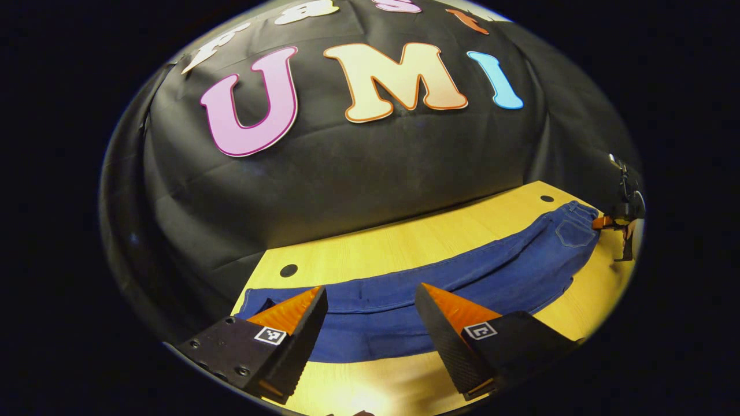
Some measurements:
**Does the blue jeans at pixel (462, 277) or the surface at (393, 102) sit farther from the camera?**
The surface at (393, 102)

**the depth at the surface at (348, 186)? No need to be exact.**
465mm

**What's the distance to the yellow wooden table at pixel (404, 242) from the camera position? No need to be exact.**
459mm

**Estimate depth: the surface at (324, 270). No need to be exact.**
429mm

**For this photo, is the surface at (465, 185) or the surface at (293, 276) closer to the camera?**
The surface at (293, 276)

**what depth is the surface at (455, 106) at
No need to be exact.**
390mm

**How long would a straight line from the surface at (348, 186) to the blue jeans at pixel (462, 277) be? No need to be exact.**
351mm

**distance from the yellow wooden table at pixel (404, 242) to the surface at (293, 276)? No need to be exact.**
306mm

